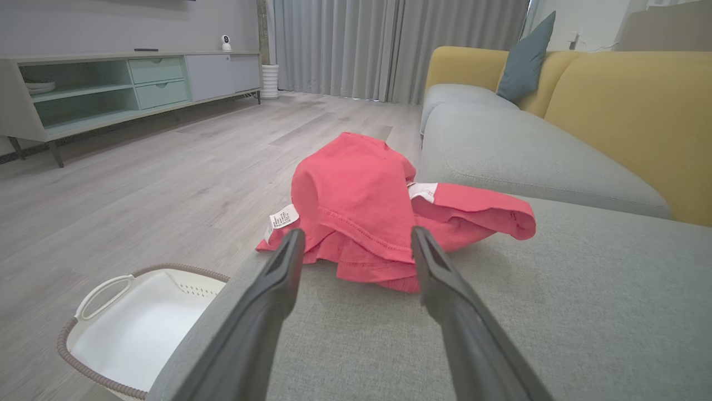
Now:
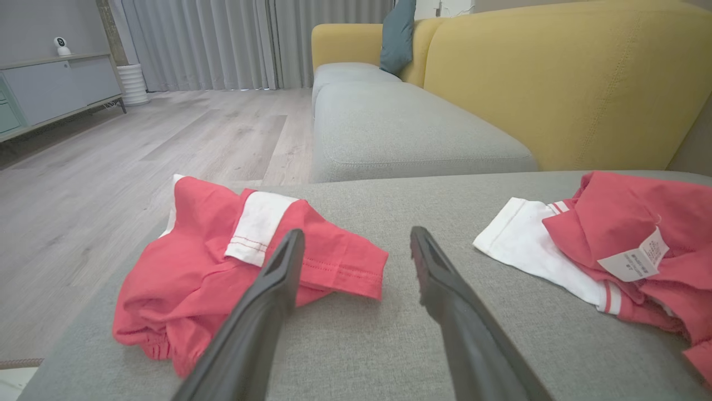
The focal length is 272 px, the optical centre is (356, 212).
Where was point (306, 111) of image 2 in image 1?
[411, 126]
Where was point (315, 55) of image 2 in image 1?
[431, 75]
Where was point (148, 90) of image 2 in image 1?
[278, 88]
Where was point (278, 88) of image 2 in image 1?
[387, 101]
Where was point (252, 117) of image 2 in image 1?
[362, 124]
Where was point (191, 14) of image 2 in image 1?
[327, 28]
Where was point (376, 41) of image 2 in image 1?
[496, 67]
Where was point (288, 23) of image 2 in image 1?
[410, 43]
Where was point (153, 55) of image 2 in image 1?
[288, 59]
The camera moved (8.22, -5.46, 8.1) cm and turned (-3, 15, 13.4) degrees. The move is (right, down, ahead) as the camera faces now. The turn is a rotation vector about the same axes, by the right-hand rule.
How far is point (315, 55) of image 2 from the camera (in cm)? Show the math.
Match in image 1: (431, 75)
Lens distortion: small
Corrected for the turn = (431, 75) rotated by (3, -15, -13.4) degrees = (324, 54)
Shift in x = 324 - 315 = 9 px, too small to triangulate
Depth ≈ 258.4 cm
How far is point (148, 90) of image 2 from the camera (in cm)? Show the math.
Match in image 1: (278, 88)
Lens distortion: small
Corrected for the turn = (278, 88) rotated by (3, -15, -13.4) degrees = (155, 86)
Shift in x = 155 - 148 = 7 px, too small to triangulate
Depth ≈ 323.6 cm
